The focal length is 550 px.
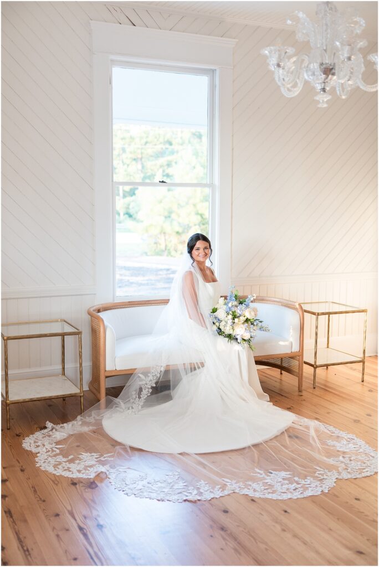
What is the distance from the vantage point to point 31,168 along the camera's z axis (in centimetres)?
458

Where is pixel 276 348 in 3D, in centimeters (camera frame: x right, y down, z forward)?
(77, 57, 486)

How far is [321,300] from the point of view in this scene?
237 inches

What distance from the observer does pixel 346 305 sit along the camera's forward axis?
18.9ft

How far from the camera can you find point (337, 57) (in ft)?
10.8

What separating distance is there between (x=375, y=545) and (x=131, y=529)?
1.15 meters

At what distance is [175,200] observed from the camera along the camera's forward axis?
5.25 meters

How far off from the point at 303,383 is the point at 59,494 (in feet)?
9.28

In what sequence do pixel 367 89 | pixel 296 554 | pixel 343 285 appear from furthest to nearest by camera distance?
1. pixel 343 285
2. pixel 367 89
3. pixel 296 554

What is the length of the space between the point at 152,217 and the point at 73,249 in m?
0.82

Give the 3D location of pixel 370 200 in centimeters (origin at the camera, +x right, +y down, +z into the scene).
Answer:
(203, -93, 616)

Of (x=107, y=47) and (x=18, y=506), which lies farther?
(x=107, y=47)

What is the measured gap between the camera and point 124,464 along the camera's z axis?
11.0ft

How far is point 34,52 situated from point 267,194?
2.50 m

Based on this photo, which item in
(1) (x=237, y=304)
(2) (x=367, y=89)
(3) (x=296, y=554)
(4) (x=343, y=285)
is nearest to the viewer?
(3) (x=296, y=554)

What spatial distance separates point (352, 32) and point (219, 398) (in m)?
2.61

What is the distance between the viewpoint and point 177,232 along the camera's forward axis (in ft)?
17.3

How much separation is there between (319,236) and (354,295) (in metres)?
0.85

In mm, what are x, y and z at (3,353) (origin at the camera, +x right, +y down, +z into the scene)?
(-1534, 577, 4523)

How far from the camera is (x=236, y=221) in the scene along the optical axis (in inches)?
214

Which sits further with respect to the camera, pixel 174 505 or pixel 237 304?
pixel 237 304

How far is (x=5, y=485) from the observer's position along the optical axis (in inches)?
123

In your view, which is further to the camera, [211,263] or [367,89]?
[211,263]
